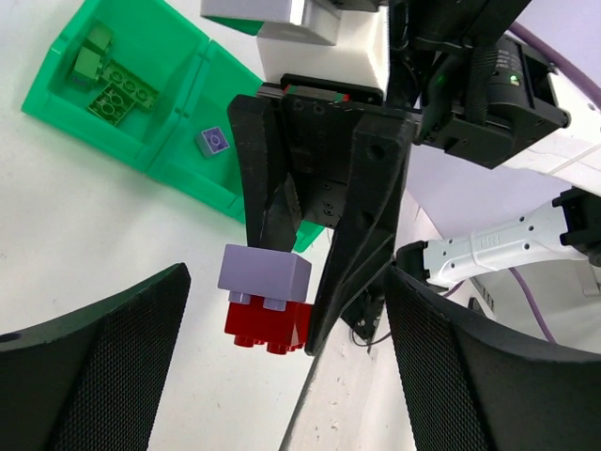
The small purple brick at (214,141) — how far ahead of the fingertips along the approach axis? Give it in inches. Answer in JSON.
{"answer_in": 12.3}
What is the Euclidean distance from the gripper fingertips to the red brick at (269,325)? Give it in inches. Answer in JSON.
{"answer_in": 1.1}
